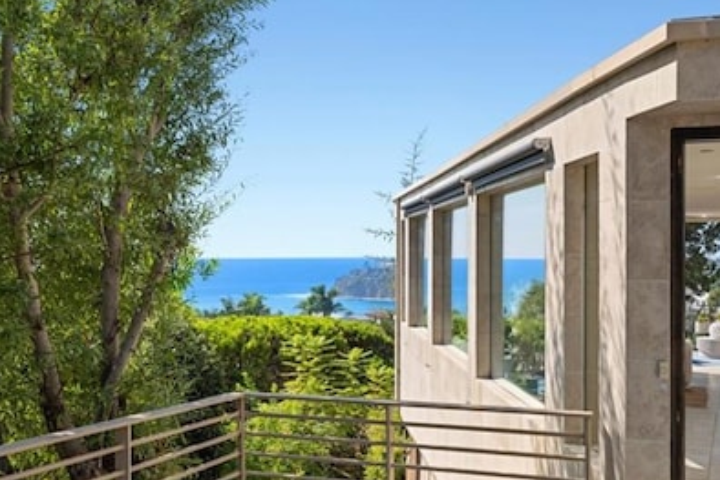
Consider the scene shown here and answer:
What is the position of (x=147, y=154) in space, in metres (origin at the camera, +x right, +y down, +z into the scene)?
(-1.71, -0.69, 6.48)

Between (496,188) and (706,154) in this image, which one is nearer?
(706,154)

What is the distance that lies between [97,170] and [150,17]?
164cm

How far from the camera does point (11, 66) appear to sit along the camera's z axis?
5.78 m

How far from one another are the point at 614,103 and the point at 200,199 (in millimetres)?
3881

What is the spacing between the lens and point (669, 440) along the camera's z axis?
4172mm

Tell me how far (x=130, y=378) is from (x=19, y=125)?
2.84 m

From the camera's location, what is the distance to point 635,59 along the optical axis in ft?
13.3

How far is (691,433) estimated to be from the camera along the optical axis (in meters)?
7.94

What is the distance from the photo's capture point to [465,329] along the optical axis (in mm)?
8887

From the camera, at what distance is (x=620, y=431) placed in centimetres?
431

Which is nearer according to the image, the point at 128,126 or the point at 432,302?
the point at 128,126

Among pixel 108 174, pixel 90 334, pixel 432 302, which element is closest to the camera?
pixel 108 174

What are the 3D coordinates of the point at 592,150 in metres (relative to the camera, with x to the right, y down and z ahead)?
(1.40, -0.54, 4.77)

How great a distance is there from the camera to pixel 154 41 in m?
6.36

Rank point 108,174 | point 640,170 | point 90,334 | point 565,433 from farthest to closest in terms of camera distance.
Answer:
point 90,334 > point 108,174 > point 565,433 > point 640,170

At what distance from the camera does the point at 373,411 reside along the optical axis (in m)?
14.8

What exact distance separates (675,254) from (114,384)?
15.6ft

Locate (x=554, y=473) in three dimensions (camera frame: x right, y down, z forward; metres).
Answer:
(1.40, 1.68, 5.70)

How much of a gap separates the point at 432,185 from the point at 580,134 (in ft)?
17.5

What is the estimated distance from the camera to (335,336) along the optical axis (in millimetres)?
18747

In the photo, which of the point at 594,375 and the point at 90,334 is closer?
the point at 594,375

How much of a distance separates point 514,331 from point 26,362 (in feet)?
12.9
